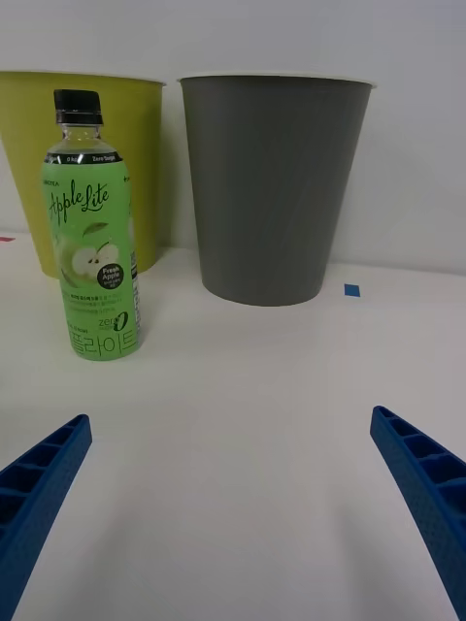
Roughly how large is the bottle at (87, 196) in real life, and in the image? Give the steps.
True span ≈ 20.4 cm
Edges: (76, 90), (105, 359)
Apparent span = √((105 − 76)² + (359 − 90)²) = 271 px
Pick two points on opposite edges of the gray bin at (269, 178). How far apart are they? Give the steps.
True span ≈ 22.6 cm
Edges: (276, 76), (276, 305)
Apparent span = 305 − 76 = 229 px
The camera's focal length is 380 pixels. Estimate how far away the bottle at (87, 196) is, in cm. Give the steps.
Depth = focal length × true span ÷ apparent span = 380 × 20.4 ÷ 271 = 28.6 cm
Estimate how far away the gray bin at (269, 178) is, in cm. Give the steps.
Depth = focal length × true span ÷ apparent span = 380 × 22.6 ÷ 229 = 37.5 cm
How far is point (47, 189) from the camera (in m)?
0.268
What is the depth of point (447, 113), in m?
0.475
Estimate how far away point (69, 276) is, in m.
0.292
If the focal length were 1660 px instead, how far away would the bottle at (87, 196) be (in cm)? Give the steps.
Depth = focal length × true span ÷ apparent span = 1660 × 20.4 ÷ 271 = 125.0 cm
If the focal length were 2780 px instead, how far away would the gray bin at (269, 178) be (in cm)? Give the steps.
Depth = focal length × true span ÷ apparent span = 2780 × 22.6 ÷ 229 = 274.4 cm
